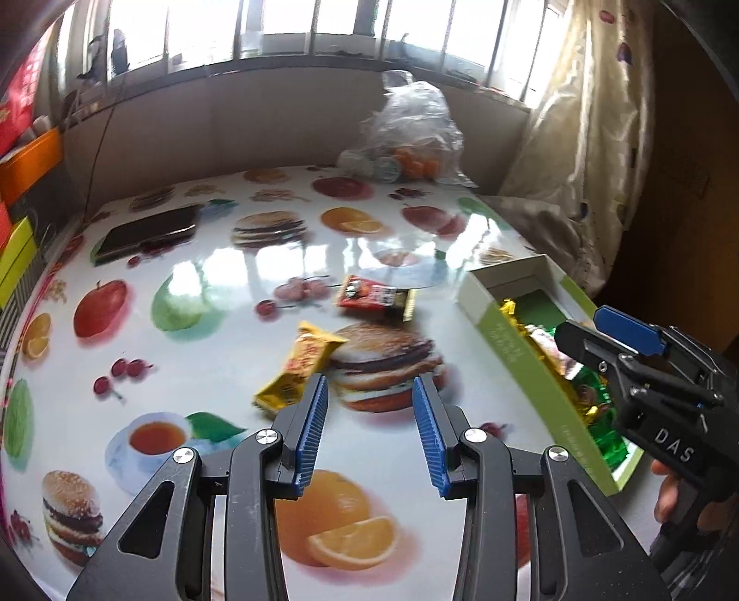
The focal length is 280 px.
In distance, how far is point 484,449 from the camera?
7.0cm

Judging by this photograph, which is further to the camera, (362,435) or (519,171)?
(519,171)

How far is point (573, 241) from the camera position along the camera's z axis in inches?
21.61

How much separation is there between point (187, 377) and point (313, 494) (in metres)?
0.13

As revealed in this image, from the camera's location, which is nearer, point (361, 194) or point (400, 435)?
point (400, 435)

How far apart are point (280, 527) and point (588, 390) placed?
0.839 ft

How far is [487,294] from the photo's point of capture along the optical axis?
23.0cm

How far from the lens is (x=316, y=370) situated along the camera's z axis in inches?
7.44

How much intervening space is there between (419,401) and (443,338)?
0.14 meters

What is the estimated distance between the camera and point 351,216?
1.176 feet

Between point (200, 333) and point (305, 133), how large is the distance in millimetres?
433

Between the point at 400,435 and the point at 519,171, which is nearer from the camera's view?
the point at 400,435

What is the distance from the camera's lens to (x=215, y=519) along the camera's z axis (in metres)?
0.12

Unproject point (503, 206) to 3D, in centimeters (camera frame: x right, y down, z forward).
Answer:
(33.3, -25.5, 60.9)

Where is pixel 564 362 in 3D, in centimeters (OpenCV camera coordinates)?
(16.3, 4.3, 19.2)

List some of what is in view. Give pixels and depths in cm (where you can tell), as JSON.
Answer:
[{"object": "fruit-print table", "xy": [222, 324], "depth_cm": 21.9}, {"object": "open green box", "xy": [508, 342], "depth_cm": 21.7}, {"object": "yellow snack bar", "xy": [300, 365], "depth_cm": 18.4}, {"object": "dark phone", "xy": [148, 231], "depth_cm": 28.1}, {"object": "red snack packet", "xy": [370, 296], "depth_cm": 24.6}, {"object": "clear plastic bag", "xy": [411, 134]}]

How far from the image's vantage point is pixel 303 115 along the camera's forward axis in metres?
0.43

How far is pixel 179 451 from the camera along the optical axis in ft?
0.21
